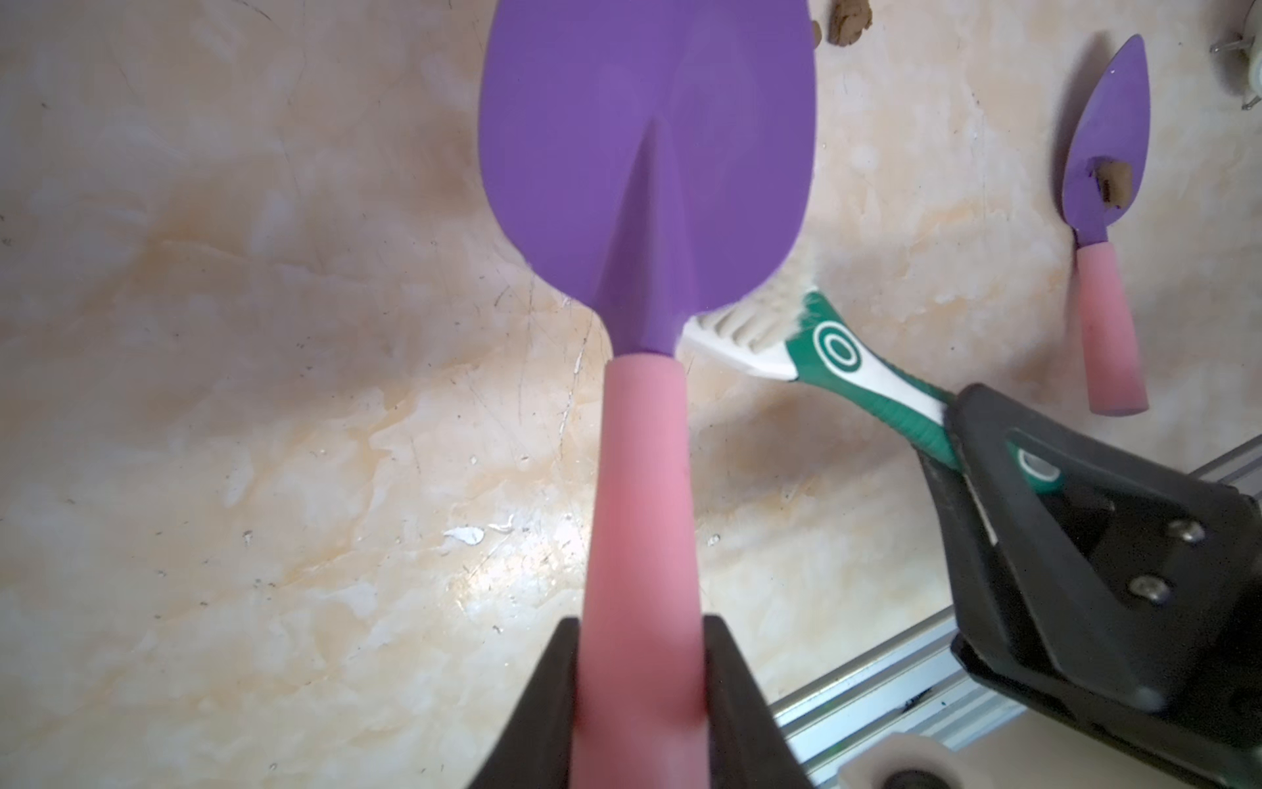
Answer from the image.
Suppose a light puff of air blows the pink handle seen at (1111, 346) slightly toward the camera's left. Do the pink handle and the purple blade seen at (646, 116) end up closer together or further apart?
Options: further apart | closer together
closer together

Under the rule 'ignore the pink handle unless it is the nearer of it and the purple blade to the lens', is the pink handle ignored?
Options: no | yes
yes

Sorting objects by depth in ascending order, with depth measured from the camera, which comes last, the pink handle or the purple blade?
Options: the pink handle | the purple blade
the pink handle

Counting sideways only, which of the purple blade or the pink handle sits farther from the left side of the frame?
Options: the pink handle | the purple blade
the pink handle

